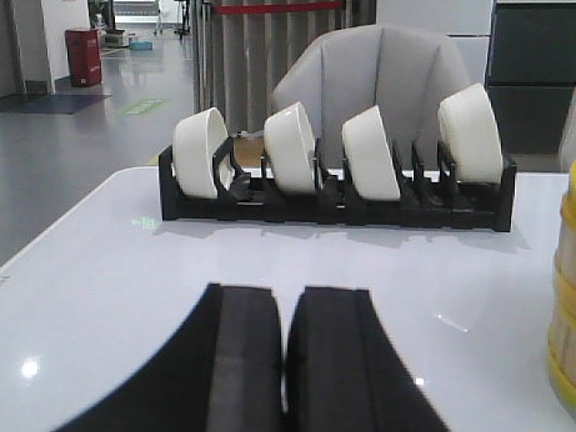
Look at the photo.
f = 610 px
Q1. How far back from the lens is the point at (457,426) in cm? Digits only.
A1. 39.5

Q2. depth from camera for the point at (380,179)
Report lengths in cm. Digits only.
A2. 69.0

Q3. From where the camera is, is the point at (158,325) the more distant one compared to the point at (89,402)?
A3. Yes.

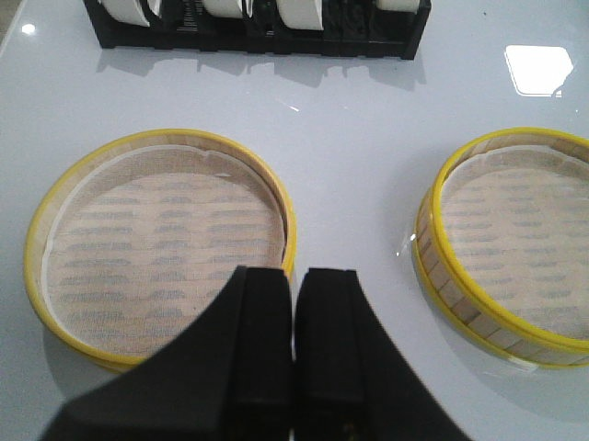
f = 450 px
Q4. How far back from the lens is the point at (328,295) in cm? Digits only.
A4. 10.3

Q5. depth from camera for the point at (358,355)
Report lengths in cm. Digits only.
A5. 8.2

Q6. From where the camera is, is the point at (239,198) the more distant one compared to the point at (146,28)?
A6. No.

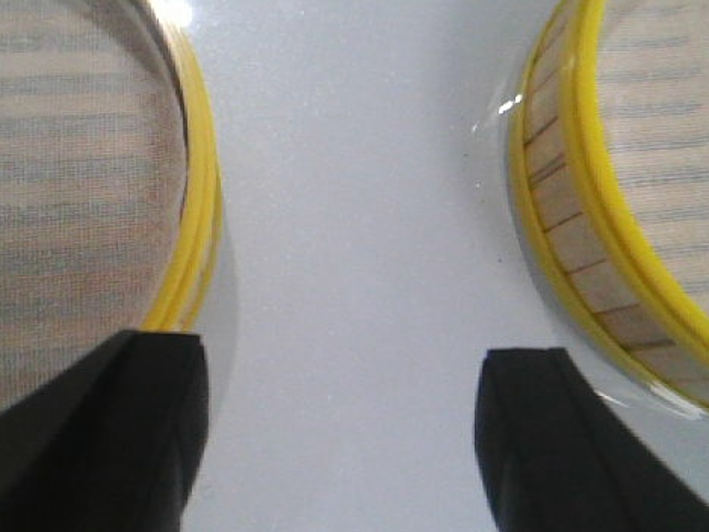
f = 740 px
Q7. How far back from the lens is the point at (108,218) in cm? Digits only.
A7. 25.8

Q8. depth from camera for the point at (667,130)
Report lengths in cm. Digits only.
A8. 28.9

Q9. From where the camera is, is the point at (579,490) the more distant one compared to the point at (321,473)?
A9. No.

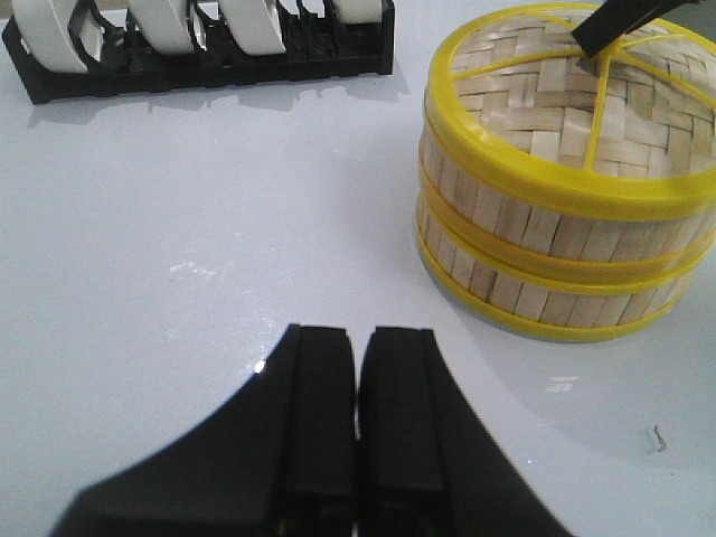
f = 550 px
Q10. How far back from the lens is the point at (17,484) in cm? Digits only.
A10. 32.5

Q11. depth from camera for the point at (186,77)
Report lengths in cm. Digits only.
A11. 61.1

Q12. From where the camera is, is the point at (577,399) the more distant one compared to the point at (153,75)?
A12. No.

